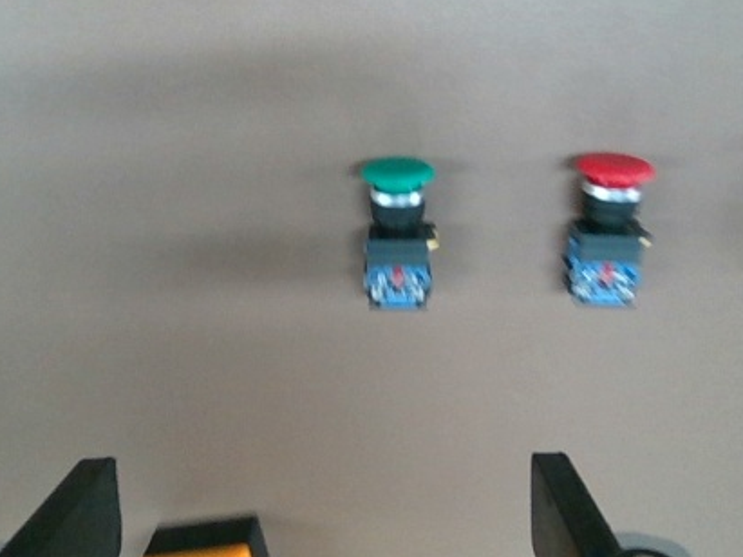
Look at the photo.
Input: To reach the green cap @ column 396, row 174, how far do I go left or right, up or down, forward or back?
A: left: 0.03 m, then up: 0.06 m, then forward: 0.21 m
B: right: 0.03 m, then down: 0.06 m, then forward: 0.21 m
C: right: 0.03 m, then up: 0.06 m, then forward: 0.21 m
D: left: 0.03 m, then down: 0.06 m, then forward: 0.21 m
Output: C
